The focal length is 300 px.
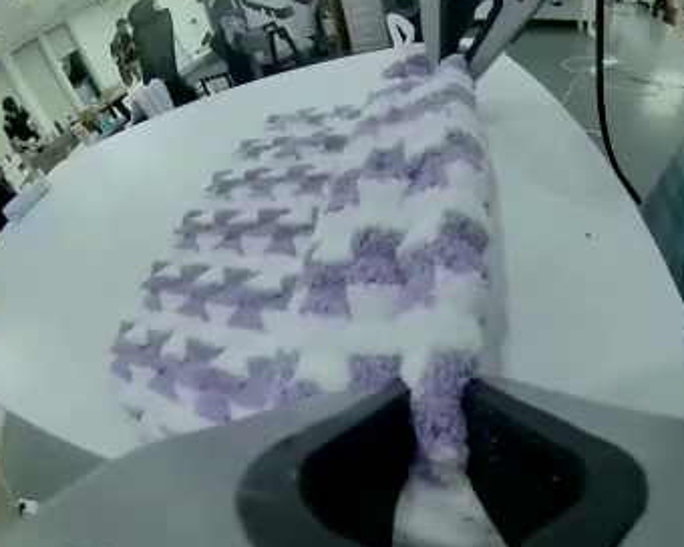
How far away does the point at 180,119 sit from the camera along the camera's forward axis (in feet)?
1.74

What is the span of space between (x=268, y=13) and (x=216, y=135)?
3.17 meters

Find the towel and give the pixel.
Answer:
(322, 260)

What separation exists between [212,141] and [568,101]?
8.657 feet

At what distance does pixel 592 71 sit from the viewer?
1850 millimetres

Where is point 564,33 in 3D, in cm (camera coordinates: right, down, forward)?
(266.8, -308.4, 243.7)

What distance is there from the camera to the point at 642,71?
5.361ft

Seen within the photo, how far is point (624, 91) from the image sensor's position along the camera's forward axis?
5.195 ft

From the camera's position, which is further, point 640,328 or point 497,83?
point 497,83

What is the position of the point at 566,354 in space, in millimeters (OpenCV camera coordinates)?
(114, 47, 130)

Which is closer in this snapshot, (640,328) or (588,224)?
(640,328)

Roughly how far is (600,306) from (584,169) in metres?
0.13

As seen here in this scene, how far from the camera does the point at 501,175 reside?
0.21 meters

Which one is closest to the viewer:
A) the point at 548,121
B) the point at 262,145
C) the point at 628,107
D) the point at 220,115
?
the point at 548,121

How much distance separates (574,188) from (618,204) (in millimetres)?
37

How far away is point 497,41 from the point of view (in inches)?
6.98

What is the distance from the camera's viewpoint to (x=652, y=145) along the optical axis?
1254 millimetres

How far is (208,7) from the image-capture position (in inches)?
91.78
